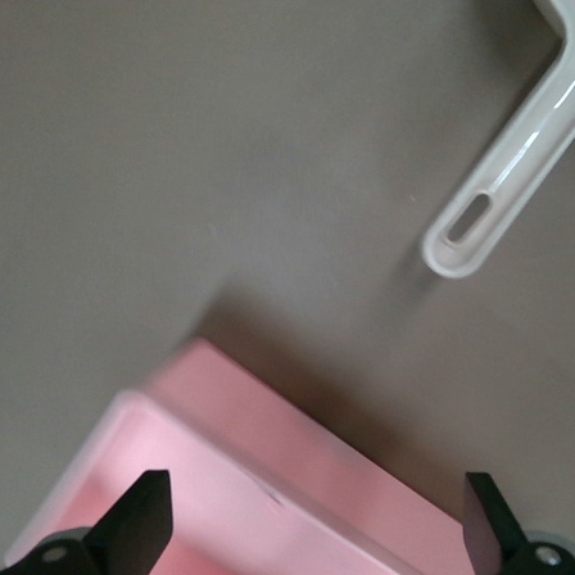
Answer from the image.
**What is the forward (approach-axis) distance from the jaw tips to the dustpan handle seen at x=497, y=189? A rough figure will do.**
Estimated 0.14 meters.

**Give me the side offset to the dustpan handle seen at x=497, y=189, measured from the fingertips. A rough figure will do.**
About 0.10 meters right.

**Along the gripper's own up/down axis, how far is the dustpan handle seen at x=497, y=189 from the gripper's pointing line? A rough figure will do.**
It's 0.12 meters up.

